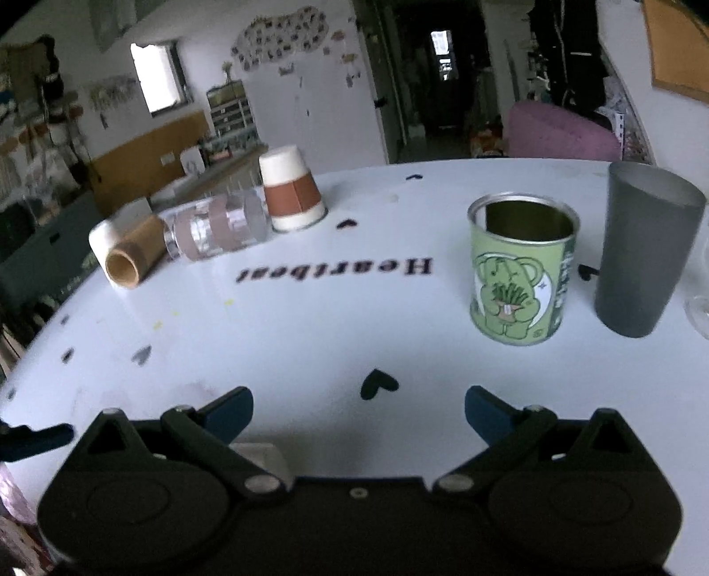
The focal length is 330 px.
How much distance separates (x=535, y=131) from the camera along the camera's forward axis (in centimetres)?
84.6

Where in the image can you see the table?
(310, 319)

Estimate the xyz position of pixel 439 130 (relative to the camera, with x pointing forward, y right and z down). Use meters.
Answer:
(3.626, 0.967, -2.202)

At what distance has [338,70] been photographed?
213.1 cm

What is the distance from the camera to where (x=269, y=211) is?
0.412 metres

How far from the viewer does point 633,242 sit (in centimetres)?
14.4

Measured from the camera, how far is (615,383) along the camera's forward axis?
15.9cm

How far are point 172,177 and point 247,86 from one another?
1.029m

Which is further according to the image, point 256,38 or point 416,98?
point 416,98

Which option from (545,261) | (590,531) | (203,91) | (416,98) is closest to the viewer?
(590,531)

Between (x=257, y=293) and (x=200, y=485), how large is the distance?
0.938 feet

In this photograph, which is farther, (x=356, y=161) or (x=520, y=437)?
(x=356, y=161)

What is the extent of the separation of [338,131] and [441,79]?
1.961m

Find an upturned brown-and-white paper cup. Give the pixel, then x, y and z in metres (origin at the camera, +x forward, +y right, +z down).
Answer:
(293, 191), at (0.383, -0.085, -0.143)

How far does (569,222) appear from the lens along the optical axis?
0.169 m

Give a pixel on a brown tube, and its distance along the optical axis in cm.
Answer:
(126,257), 40.8 cm

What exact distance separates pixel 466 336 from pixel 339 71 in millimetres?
2709

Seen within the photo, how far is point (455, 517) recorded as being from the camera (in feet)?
0.146

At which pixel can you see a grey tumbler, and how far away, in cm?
[643, 248], 14.0 cm

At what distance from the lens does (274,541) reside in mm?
39

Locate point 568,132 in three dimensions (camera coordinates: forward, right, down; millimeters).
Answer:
(629, 522, -444)

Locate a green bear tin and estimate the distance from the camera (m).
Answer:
(521,275), 0.170 m
